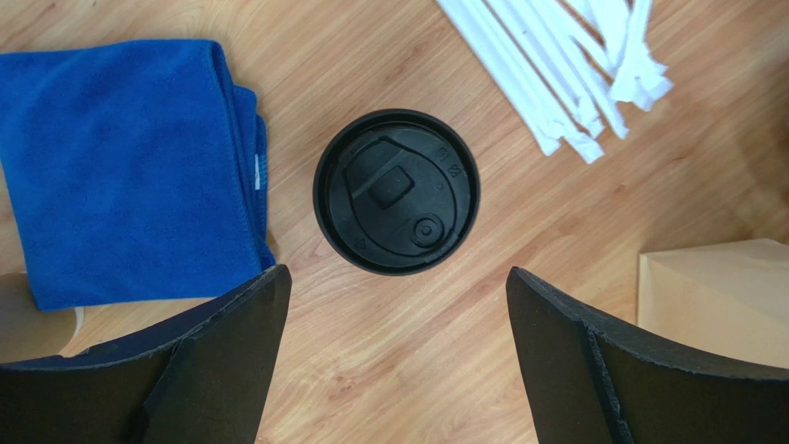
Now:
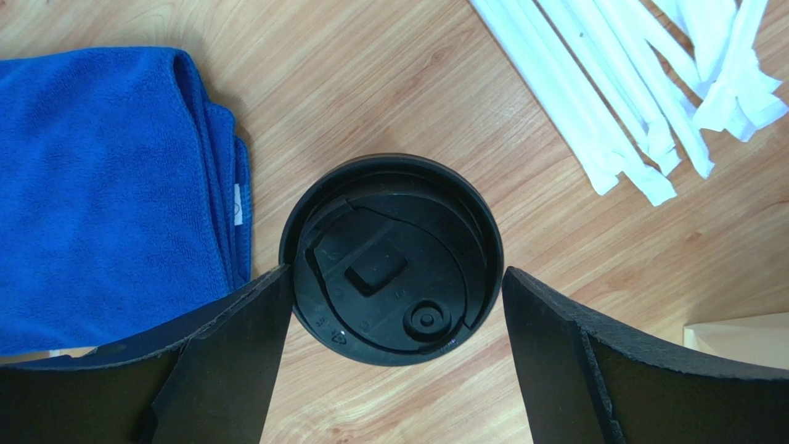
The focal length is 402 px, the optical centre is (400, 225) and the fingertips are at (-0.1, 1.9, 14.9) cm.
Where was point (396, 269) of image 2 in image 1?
[405, 189]
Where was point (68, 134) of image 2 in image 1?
[115, 111]
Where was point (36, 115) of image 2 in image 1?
[88, 95]
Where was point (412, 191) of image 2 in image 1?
[418, 129]
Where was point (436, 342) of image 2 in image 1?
[432, 248]
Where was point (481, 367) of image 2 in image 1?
[463, 308]
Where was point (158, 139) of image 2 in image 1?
[194, 114]
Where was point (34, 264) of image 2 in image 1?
[77, 227]
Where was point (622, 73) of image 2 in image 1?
[556, 61]
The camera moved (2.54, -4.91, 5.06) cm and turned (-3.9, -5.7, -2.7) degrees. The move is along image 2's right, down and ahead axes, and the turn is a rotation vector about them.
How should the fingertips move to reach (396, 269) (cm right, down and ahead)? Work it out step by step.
Same point in image 1: (405, 189)
Lens distortion: small
With the camera's turn undone = (405, 189) rotated by (3.9, 5.7, 2.7) degrees = (448, 162)
Parallax in y = 162 − 269 = -107 px
Pixels from centre = 162 − 225 = -63 px
Depth = (focal length × move down − pixels from centre × move ahead) ÷ parallax = (402 × (-4.91) − (-63) × 5.06) ÷ (-107) = (-1973.82 − (-318.78)) ÷ (-107) = -1655.04 ÷ (-107) = 15.5 cm
Right of the camera = (x − centre x) × depth ÷ focal length = (396 − 400) × 15.5 ÷ 402 = -0.2 cm
Down from the camera = (y − centre y) × depth ÷ focal length = (269 − 225) × 15.5 ÷ 402 = 1.7 cm
Offset = (right, down, depth) − fingertips = (-0.2, 1.7, 15.5) − (-0.1, 1.9, 14.9) = (-0.1, -0.2, 0.6) cm
Would closing now pinch that exact spot? yes
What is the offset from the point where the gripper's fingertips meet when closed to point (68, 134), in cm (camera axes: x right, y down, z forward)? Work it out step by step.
Same point in image 1: (115, 111)
Lens distortion: small
With the camera's turn undone = (115, 111) rotated by (3.9, 5.7, 2.7) degrees = (172, 77)
Parallax in x = 172 − 68 = 104 px
Pixels from centre = 172 − 400 = -228 px
Depth = (focal length × move right − pixels from centre × move ahead) ÷ parallax = (402 × 2.54 − (-228) × 5.06) ÷ 104 = (1021.08 − (-1153.68)) ÷ 104 = 2174.76 ÷ 104 = 20.9 cm
Right of the camera ≈ -17.5 cm
Down from the camera ≈ -4.8 cm
Offset = (right, down, depth) − fingertips = (-17.5, -4.8, 20.9) − (-0.1, 1.9, 14.9) = (-17.4, -6.7, 6.0) cm
Would closing now pinch that exact spot? no
